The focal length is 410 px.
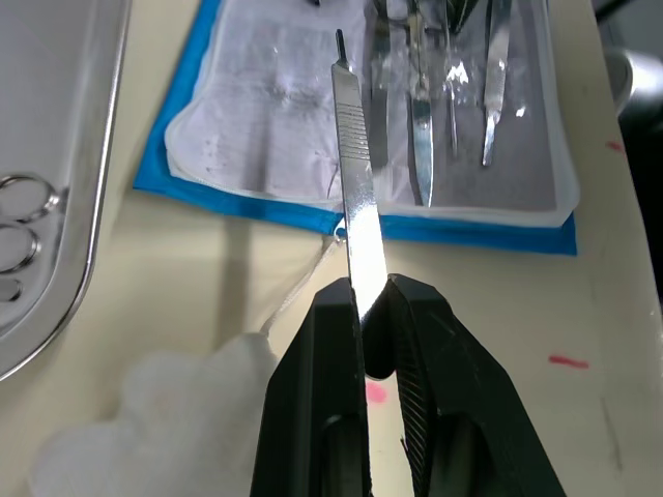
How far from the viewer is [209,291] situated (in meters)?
0.16

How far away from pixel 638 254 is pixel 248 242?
175 millimetres

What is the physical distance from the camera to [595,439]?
0.16 m

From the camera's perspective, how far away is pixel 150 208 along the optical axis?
16.8 centimetres

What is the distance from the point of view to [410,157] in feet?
0.61

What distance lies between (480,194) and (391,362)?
116 mm

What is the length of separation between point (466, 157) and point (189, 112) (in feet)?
0.41

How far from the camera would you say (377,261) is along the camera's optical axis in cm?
10.0

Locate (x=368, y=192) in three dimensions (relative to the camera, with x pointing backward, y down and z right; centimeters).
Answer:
(-11.2, -1.5, 1.0)

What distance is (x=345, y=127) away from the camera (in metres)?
0.12

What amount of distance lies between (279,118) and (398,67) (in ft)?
0.22

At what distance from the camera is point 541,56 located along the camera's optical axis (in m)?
0.21

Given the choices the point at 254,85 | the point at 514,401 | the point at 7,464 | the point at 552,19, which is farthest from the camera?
the point at 552,19

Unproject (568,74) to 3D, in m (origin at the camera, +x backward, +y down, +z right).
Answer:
(-0.213, -0.091, 0.125)

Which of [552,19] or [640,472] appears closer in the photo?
[640,472]

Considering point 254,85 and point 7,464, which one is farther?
point 254,85

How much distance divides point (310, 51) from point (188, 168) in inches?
3.42

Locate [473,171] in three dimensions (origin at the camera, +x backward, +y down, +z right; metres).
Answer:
(-0.185, -0.034, 0.064)

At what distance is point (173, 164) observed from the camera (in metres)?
0.17

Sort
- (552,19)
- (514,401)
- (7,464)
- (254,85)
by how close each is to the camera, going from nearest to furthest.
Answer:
(514,401)
(7,464)
(254,85)
(552,19)

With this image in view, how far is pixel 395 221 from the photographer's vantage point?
0.574 feet

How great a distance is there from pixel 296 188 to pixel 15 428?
135 millimetres
